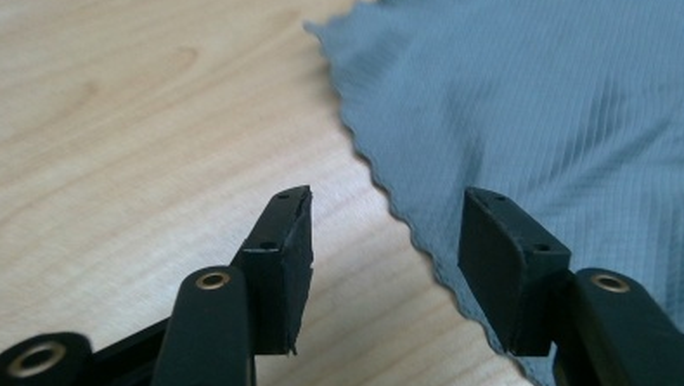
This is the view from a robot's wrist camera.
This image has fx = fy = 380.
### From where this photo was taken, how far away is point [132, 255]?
Point [132, 255] sits about 4.9in away.

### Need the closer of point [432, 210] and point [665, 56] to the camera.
Point [432, 210], it seems.

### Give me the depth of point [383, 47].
Point [383, 47] sits about 6.6in away.

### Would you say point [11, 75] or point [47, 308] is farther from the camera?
That would be point [11, 75].

